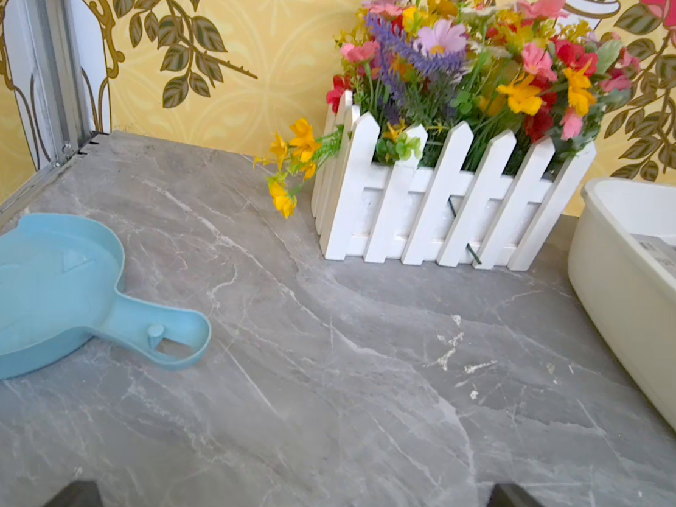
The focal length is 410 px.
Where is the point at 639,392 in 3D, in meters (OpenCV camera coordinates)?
(0.211, 0.094, 0.316)

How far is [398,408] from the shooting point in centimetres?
25.5

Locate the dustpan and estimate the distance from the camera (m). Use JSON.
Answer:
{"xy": [14, 306], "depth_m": 0.239}

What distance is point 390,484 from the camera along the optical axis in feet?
0.711

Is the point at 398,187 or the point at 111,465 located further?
the point at 398,187

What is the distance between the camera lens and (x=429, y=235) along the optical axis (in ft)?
1.206

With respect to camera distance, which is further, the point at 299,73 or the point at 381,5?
the point at 299,73

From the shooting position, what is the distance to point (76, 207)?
337 mm

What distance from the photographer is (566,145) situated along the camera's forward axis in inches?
13.61

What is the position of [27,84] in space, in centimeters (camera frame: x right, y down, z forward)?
(-33.1, -16.9, 40.4)

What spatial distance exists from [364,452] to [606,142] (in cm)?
48.5

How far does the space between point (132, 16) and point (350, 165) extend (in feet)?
1.037

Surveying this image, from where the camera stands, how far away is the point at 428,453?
0.236 meters

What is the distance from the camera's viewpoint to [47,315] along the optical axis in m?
0.240

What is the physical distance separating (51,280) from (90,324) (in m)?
0.063

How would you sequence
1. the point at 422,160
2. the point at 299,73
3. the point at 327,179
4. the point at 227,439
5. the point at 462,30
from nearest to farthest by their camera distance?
the point at 227,439 → the point at 462,30 → the point at 422,160 → the point at 327,179 → the point at 299,73

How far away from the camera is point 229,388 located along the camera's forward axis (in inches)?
9.30

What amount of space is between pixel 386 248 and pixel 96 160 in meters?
0.308
